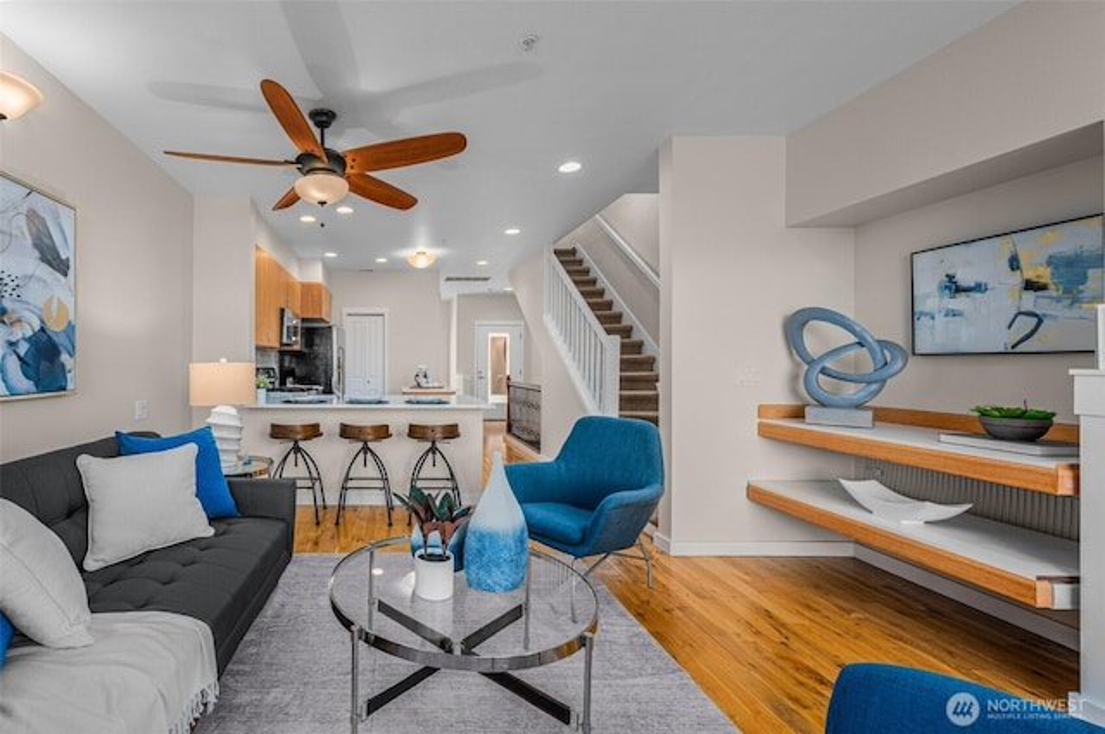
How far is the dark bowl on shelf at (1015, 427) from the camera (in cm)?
242.2
